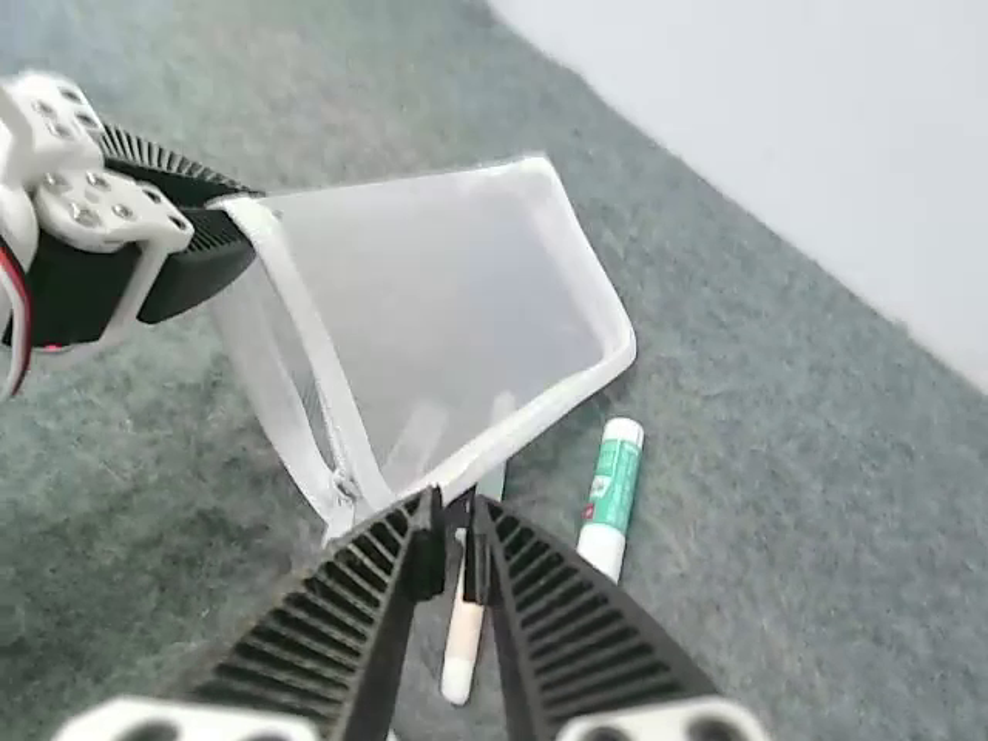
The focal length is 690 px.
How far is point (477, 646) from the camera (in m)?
0.30
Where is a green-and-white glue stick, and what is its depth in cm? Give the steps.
Pixel: (612, 490)
Edges: (591, 494), (632, 501)
Apparent span = √((632 - 591)² + (501 - 494)²) = 42 px
Physical span ≈ 2.0 cm
Depth = focal length × physical span / apparent span = 690 × 2.0 / 42 = 32.9 cm
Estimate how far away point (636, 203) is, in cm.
53.2
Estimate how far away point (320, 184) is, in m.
0.44
